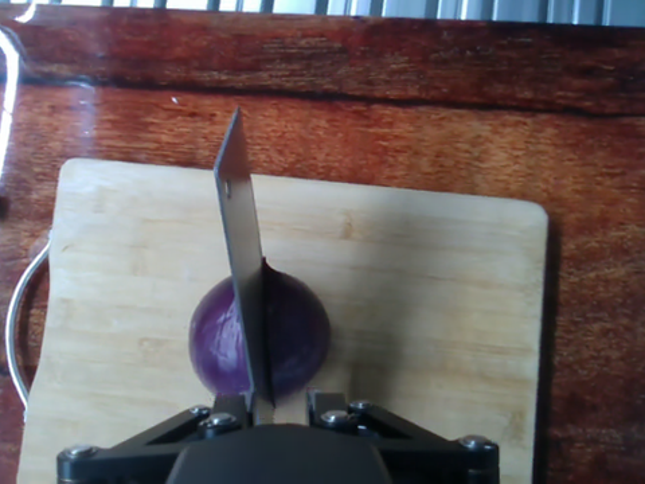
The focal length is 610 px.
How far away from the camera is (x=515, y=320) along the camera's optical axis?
1.337ft

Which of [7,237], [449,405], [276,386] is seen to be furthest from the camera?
[7,237]

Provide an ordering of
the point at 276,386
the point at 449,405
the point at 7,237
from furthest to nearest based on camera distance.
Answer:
the point at 7,237 > the point at 449,405 > the point at 276,386

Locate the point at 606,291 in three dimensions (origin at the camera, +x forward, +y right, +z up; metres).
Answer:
(0.427, 0.193, -0.033)

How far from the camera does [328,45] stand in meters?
0.443

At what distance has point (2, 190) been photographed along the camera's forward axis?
43.3cm

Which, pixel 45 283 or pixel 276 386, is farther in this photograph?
pixel 45 283

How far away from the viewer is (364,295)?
409mm

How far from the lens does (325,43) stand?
44.3 centimetres

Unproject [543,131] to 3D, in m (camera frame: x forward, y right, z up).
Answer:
(0.436, 0.155, 0.078)

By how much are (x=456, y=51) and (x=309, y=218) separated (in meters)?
0.162

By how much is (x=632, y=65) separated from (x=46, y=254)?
0.434 metres

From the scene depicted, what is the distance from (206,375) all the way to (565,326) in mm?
245

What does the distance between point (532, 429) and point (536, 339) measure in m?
0.058

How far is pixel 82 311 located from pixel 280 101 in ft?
0.664

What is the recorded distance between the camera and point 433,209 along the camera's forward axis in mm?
414

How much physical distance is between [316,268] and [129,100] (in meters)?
0.186

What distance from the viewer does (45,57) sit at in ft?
1.450

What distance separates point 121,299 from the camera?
409 mm

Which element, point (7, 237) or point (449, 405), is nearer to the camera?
point (449, 405)

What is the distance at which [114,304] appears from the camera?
0.409m

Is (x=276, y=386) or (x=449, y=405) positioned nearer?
(x=276, y=386)

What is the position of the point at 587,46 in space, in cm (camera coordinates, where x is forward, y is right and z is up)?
(44.2, 18.8, 13.9)
